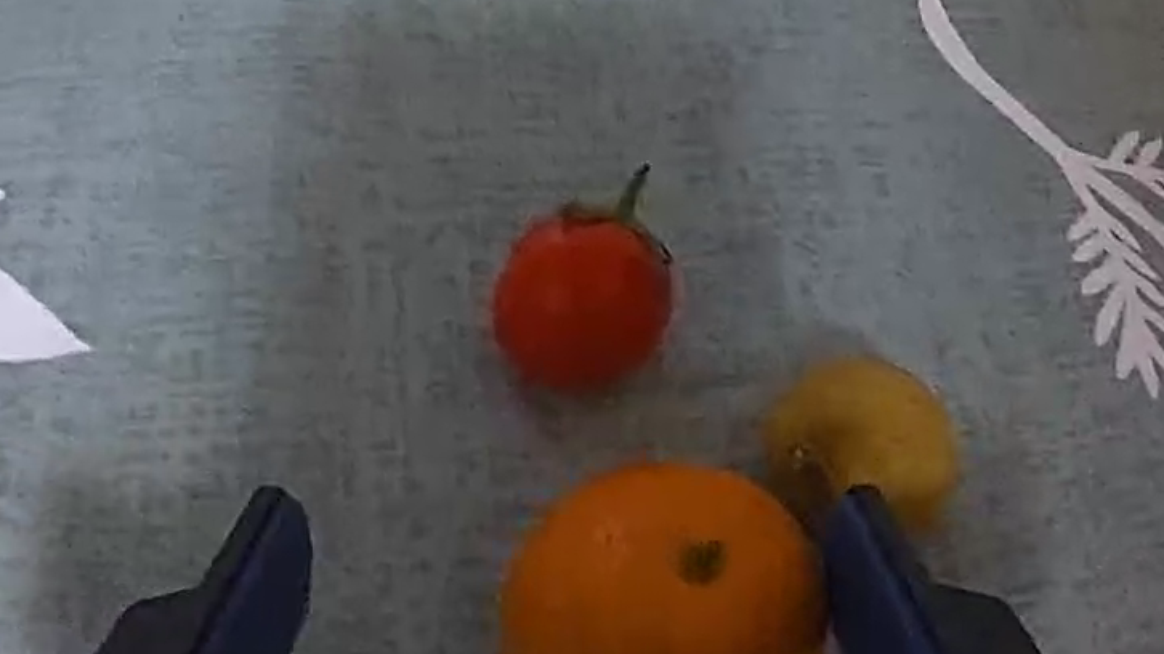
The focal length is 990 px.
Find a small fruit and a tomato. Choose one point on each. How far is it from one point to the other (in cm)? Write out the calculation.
Small fruit: pixel (662, 613), depth ≈ 10.0 cm
Tomato: pixel (582, 302), depth ≈ 13.9 cm
Difference in the image plane ≈ 3.2 cm
Depth difference = 13.9 - 10.0 = 3.9 cm
Distance = √(difference in the image plane² + depth difference²) = √(3.2² + 3.9²) = 5.0 cm
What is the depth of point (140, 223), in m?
0.164
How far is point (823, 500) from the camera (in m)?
0.127
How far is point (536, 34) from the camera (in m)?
0.199
